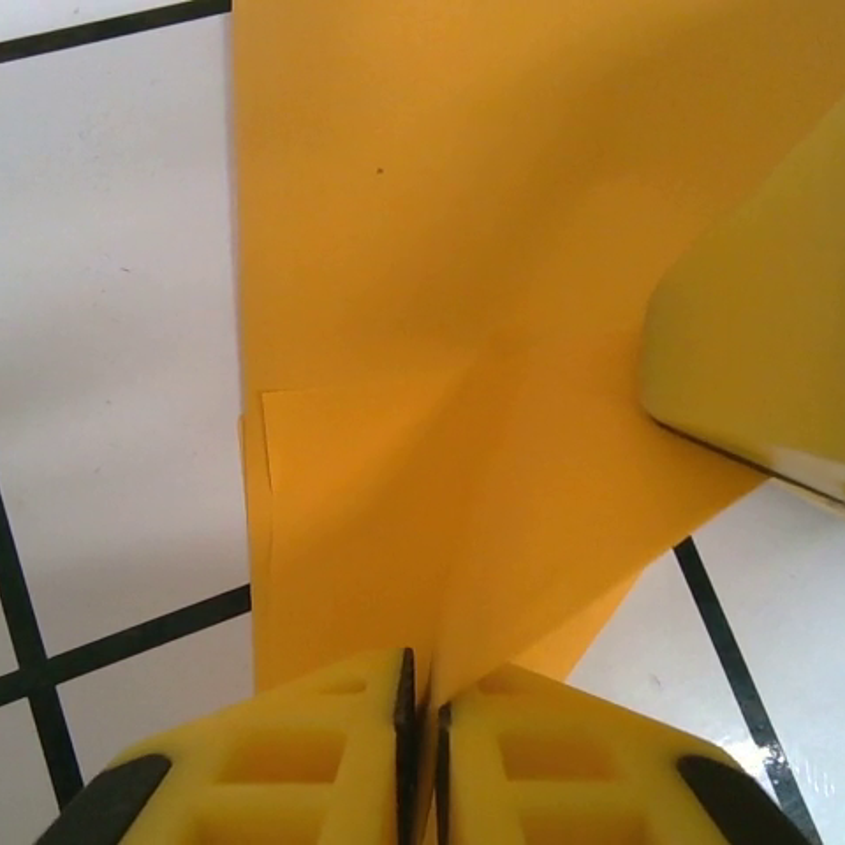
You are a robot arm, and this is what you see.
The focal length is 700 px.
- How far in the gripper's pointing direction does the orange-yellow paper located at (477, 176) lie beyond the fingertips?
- 6.0 cm
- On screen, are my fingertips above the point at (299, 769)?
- yes
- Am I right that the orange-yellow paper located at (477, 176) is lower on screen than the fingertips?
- no
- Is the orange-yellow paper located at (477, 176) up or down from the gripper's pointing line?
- up
